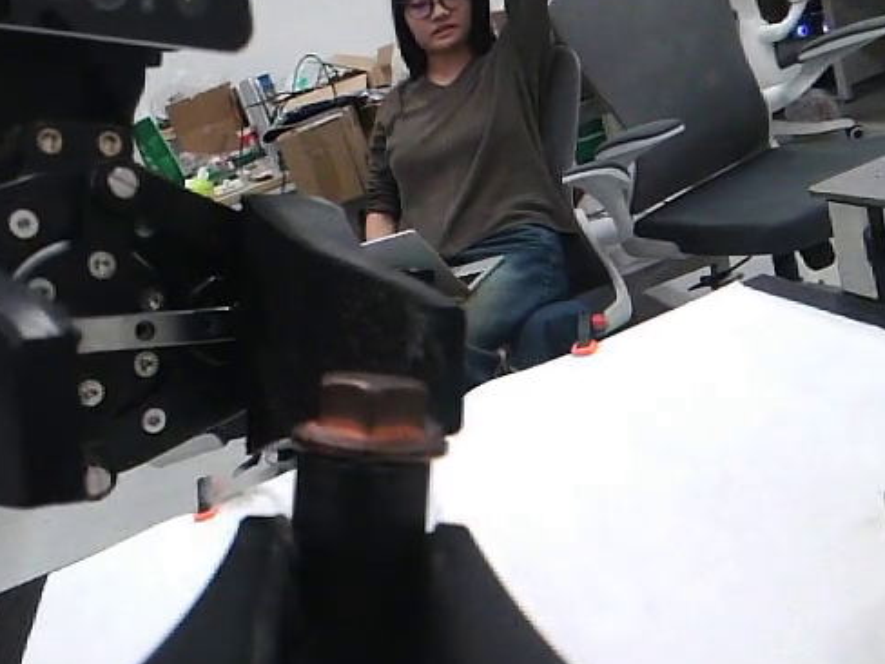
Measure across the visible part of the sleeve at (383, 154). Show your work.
Physical size ≈ 24.5 cm
Edges: (383, 107), (383, 213)
Size in pixels = 213 - 107 = 106 px
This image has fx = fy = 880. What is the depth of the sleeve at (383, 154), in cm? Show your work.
Distance from the camera = focal length × physical size / size in pixels = 880 × 24.5 / 106 = 203.4 cm
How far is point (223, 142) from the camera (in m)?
3.12
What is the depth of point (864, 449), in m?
0.47
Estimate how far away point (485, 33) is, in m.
1.85
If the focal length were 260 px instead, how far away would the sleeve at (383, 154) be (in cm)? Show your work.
Distance from the camera = focal length × physical size / size in pixels = 260 × 24.5 / 106 = 60.1 cm
